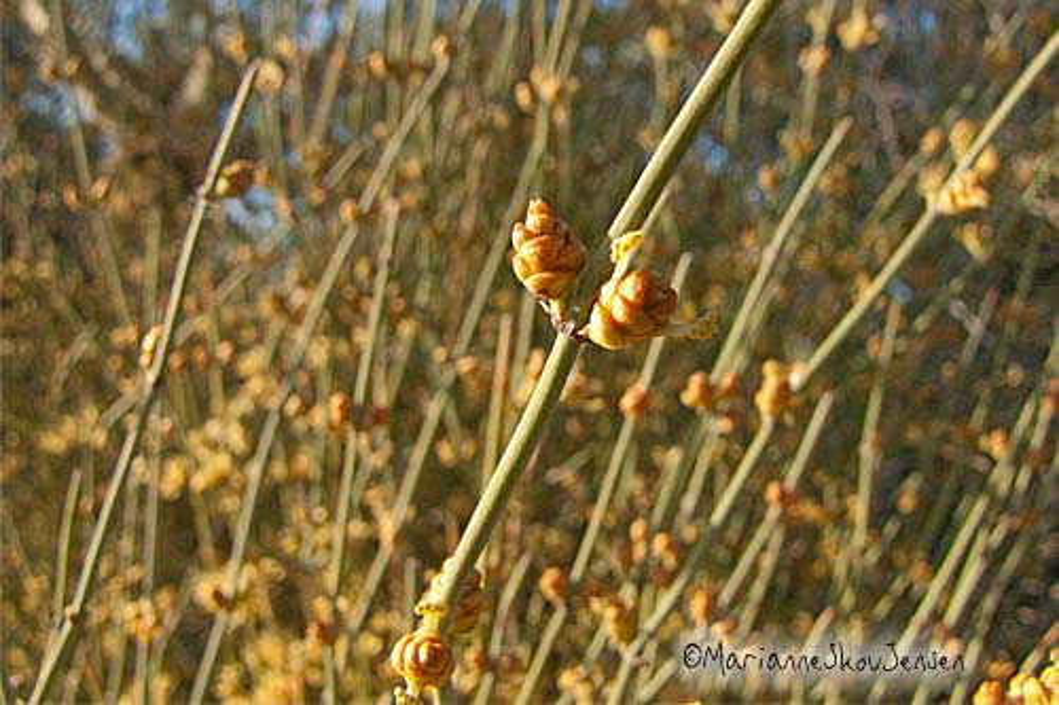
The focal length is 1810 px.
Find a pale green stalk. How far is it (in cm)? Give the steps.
Location: (776, 252)
Edges: (712, 380), (844, 119)
Apparent size = sqrt((844 - 712)^2 + (380 - 119)^2) = 292 px
True size ≈ 3.3 cm
Depth = focal length * true size / apparent size = 1810 * 3.3 / 292 = 20.5 cm
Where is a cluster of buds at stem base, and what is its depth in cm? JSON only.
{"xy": [636, 303], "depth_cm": 12.3}
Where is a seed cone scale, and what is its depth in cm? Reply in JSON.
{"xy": [545, 252], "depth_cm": 12.6}
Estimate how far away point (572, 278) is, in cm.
12.7
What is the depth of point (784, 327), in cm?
29.5
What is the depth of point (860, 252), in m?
0.28
